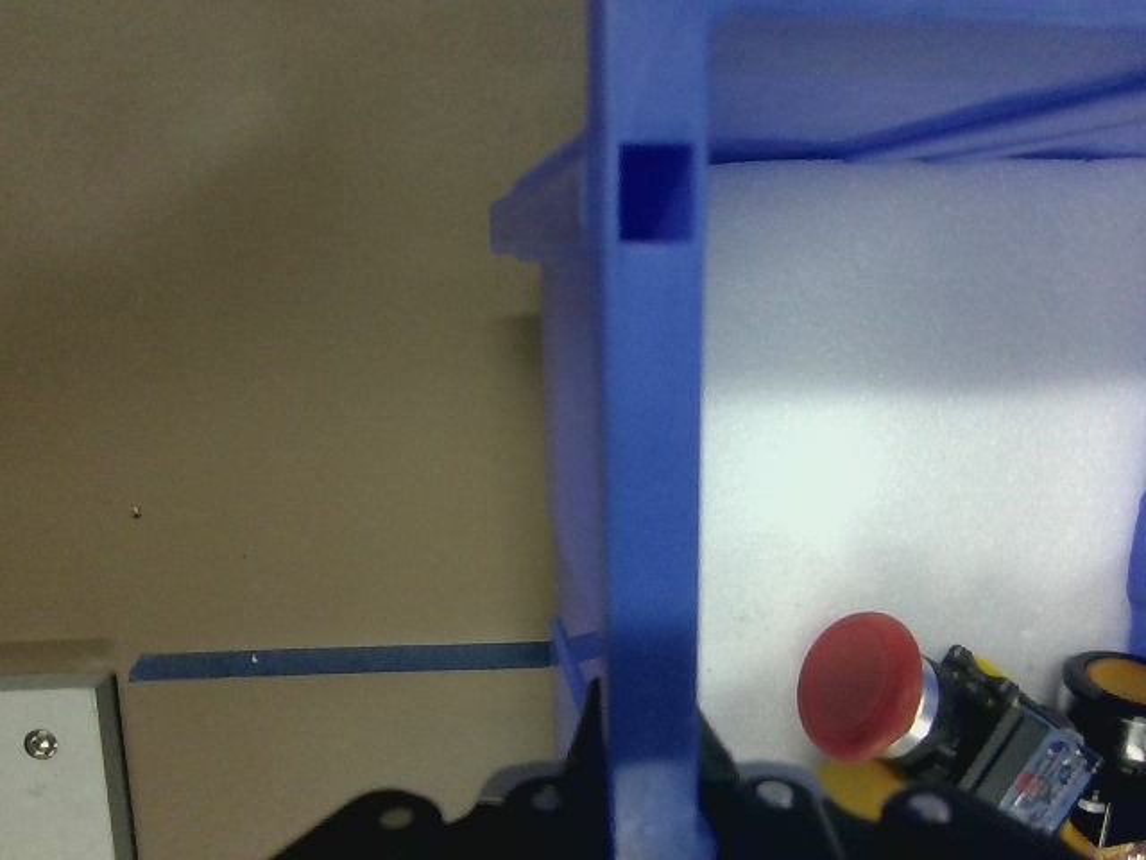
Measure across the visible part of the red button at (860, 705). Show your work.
Physical size ≈ 3.8 cm
Edge pixels: (860, 613), (860, 760)
Size in the image = 760 - 613 = 147 px
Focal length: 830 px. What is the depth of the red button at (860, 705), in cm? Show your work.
Depth = focal length · physical size / size in the image = 830 · 3.8 / 147 = 21.5 cm
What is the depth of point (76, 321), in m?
0.268
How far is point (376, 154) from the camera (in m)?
0.268
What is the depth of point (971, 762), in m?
0.208
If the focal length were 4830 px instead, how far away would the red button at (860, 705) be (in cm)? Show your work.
Depth = focal length · physical size / size in the image = 4830 · 3.8 / 147 = 124.9 cm
